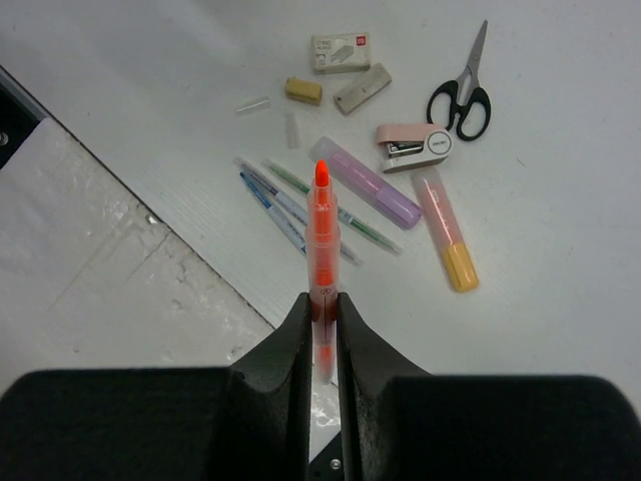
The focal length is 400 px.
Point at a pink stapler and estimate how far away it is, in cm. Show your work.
Position in the image: (415, 145)
Opposite edges: (386, 149), (451, 136)
Size in the image = √((451 - 386)² + (149 - 136)²) = 66 px
True size ≈ 5.7 cm
Distance = focal length × true size / size in the image = 400 × 5.7 / 66 = 34.5 cm
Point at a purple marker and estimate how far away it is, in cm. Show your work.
Position in the image: (348, 170)
Opposite edges: (315, 145), (416, 222)
Size in the image = √((416 - 315)² + (222 - 145)²) = 127 px
True size ≈ 11.7 cm
Distance = focal length × true size / size in the image = 400 × 11.7 / 127 = 36.9 cm
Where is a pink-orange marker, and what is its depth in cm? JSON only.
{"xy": [322, 232], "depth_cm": 11.0}
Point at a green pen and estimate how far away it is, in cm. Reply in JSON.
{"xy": [283, 174], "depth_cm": 37.4}
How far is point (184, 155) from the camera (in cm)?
37.9
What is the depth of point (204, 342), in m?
0.370
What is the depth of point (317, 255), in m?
0.116
